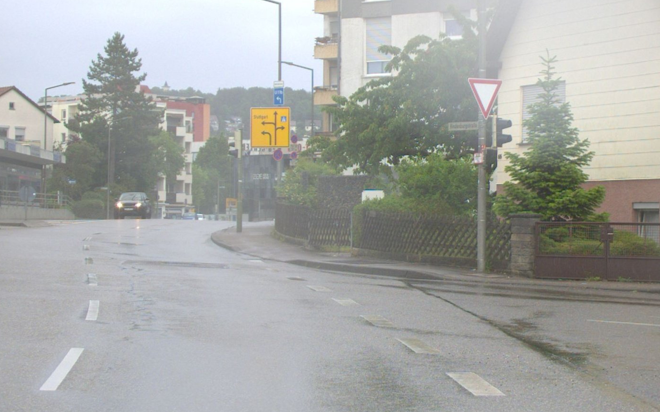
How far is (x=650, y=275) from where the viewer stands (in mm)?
27428

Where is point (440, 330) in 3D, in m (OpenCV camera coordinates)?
(1.18, 1.33, 17.55)

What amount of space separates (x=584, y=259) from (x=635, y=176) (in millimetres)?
4891

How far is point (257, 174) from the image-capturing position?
4936cm

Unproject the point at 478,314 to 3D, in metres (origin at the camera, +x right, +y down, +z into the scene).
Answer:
(1.80, 1.31, 19.72)

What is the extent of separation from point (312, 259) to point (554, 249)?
583 centimetres

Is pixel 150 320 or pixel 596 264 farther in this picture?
pixel 596 264

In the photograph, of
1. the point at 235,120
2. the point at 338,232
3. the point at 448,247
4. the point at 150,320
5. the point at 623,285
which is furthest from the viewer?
the point at 235,120

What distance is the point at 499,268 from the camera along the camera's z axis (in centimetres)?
2965

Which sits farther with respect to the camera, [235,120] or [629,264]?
[235,120]

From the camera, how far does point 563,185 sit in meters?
30.0

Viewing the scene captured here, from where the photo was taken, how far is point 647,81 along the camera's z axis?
3242 centimetres

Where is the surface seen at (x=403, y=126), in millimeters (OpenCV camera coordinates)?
(1795, -1936, 39756)

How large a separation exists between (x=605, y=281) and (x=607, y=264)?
320mm

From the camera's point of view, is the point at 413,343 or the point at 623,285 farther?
the point at 623,285

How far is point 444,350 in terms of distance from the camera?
15264mm

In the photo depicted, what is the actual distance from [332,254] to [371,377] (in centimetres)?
2166

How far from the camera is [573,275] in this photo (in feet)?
93.5

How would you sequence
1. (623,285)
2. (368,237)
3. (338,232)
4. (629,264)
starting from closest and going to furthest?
(623,285)
(629,264)
(368,237)
(338,232)

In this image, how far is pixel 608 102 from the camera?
33548 mm

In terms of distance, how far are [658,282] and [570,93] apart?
8.32 metres

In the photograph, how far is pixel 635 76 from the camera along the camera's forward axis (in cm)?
3277

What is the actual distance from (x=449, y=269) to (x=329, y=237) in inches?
347
